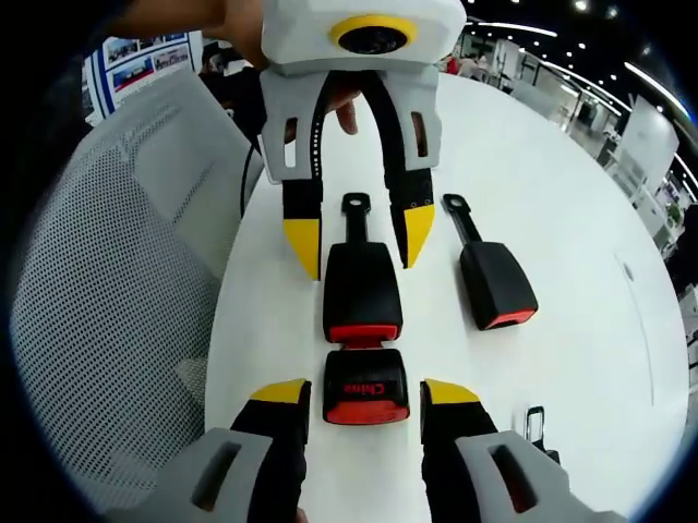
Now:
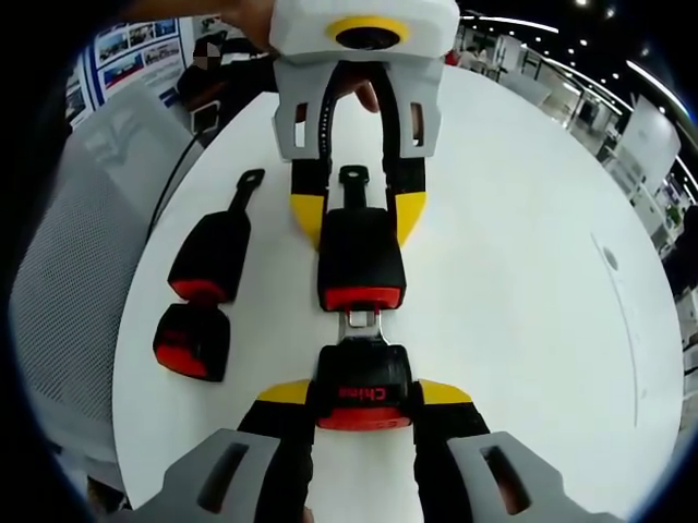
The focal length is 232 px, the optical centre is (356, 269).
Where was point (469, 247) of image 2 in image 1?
[545, 275]
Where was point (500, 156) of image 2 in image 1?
[543, 186]
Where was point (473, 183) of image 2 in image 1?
[535, 216]
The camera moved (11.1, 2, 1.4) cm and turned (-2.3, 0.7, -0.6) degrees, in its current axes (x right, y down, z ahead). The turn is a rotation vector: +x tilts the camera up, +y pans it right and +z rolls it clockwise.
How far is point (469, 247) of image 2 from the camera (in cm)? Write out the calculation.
Match in image 1: (545, 275)
Lens distortion: too large to triangulate
Depth by eye ≈ 18.3 cm
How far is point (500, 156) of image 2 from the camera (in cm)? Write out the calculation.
Match in image 1: (543, 186)
Lens distortion: too large to triangulate
Depth by eye ≈ 27.9 cm
